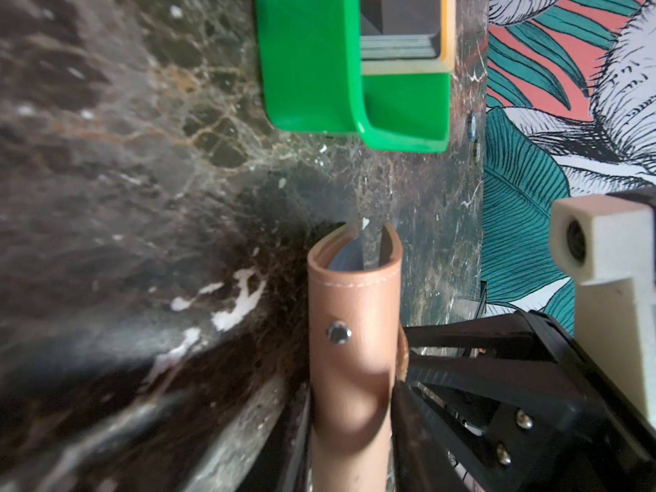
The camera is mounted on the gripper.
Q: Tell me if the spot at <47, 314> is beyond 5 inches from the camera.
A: nope
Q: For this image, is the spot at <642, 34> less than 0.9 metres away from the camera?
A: yep
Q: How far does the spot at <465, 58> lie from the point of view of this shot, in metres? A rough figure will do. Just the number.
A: 0.33
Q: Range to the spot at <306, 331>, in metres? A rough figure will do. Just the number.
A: 0.12
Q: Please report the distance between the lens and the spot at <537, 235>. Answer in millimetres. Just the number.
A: 554
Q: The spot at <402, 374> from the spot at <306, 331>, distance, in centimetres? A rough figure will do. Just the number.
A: 4
